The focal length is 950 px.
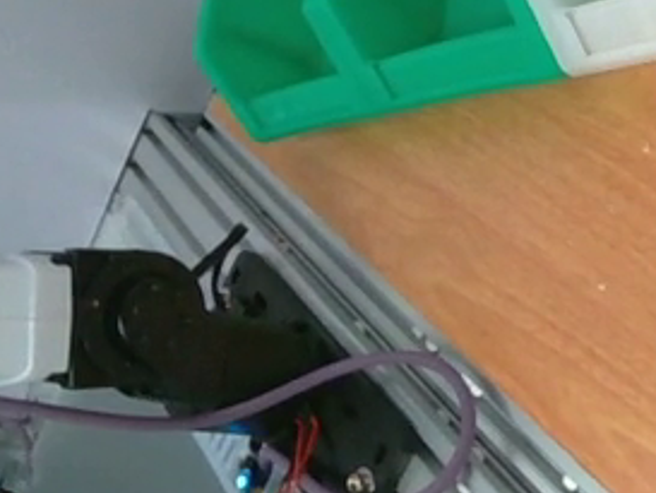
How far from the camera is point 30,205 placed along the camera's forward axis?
76.8 cm

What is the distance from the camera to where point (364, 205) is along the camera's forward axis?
0.53m

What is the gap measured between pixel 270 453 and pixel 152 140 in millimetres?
324

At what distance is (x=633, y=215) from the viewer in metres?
0.38

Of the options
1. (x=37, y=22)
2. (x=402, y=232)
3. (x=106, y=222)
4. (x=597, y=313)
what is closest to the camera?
(x=597, y=313)

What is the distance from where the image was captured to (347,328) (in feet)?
1.69

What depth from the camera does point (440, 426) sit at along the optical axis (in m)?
0.45

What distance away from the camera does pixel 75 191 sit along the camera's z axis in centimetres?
77.8

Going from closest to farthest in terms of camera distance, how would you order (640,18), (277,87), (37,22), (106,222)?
(640,18), (277,87), (37,22), (106,222)

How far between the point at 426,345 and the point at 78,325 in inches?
6.39

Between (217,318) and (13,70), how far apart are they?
0.33 meters

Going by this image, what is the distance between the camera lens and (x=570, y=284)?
40.0 centimetres

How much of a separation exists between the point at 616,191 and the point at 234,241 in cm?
25.9

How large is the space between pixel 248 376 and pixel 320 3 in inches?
7.33

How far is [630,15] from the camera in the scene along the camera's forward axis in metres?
0.35

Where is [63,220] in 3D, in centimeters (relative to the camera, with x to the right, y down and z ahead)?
(-20.8, -2.2, 78.7)

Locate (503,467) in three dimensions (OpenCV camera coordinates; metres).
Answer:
(0.079, 0.099, 0.423)

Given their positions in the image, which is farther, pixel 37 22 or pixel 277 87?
pixel 37 22

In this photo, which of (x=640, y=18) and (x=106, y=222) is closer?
(x=640, y=18)

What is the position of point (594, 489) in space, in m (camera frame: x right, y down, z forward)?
(0.108, 0.098, 0.373)

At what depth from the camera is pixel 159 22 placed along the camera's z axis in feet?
2.41

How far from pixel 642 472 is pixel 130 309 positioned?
23.2 cm
